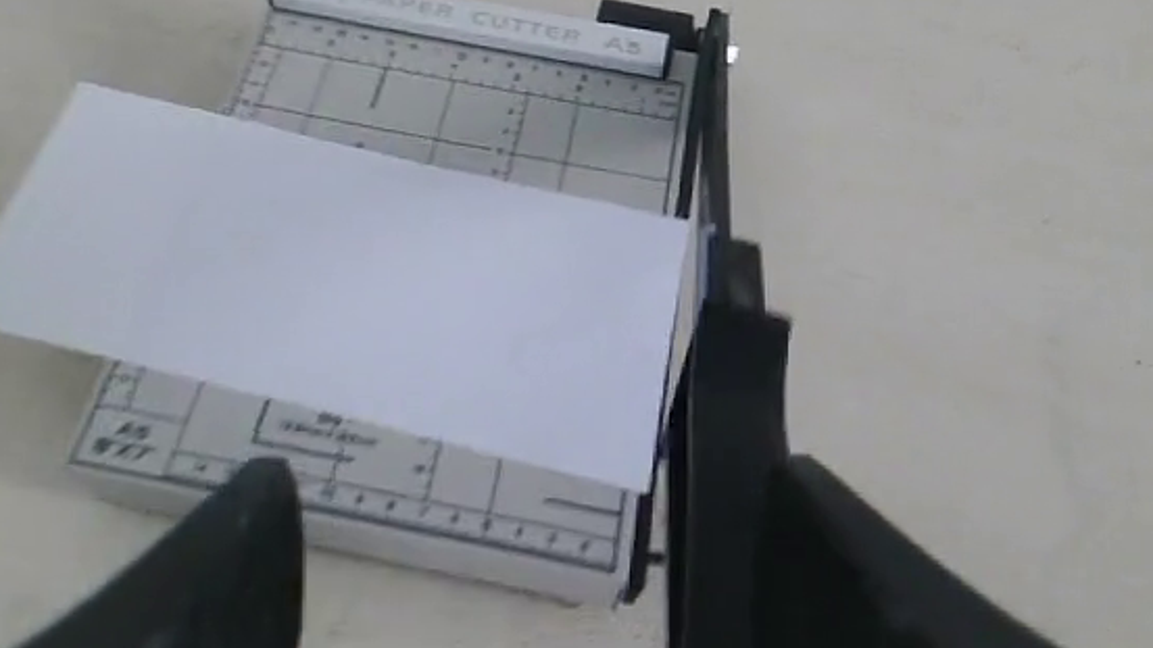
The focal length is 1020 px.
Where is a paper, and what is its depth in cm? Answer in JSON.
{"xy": [332, 278], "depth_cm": 36.0}
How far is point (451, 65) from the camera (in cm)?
41.2
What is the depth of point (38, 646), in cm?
7.8
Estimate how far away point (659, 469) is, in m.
0.328
